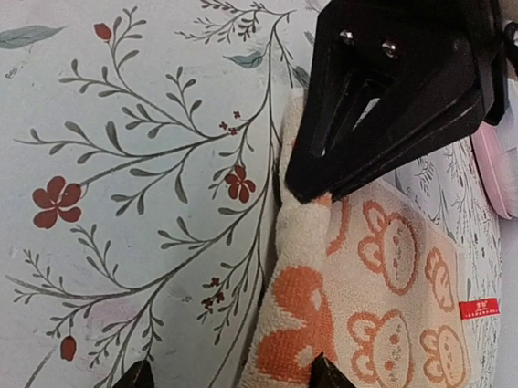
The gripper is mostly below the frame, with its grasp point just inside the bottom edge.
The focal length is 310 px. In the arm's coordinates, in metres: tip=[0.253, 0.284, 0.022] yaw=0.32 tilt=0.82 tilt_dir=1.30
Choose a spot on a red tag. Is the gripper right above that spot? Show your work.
Red tag: at (484, 308)
Spot straight below the gripper: (231, 374)
Offset right in the picture ≈ 0.233 m
Offset up in the picture ≈ -0.009 m (as if seen from straight overhead; perspective puts the point's pixel above the landing spot)
Picture right, in the arm's axes = (cos(yaw), sin(yaw)) = (cos(0.32), sin(0.32)) = (0.949, 0.315)
Picture up, in the arm's axes = (-sin(yaw), cos(yaw)) = (-0.315, 0.949)
Move = offset right * picture right + offset up * picture up = 0.233 * (0.949, 0.315) + (-0.009) * (-0.315, 0.949) = (0.224, 0.065) m
Goal = tip + move = (0.253, 0.284) + (0.224, 0.065) = (0.477, 0.349) m
Distance to move = sqrt(0.224^2 + 0.065^2) = 0.233 m
Lined up (within 0.02 m)? 0.233 >= 0.02, so no
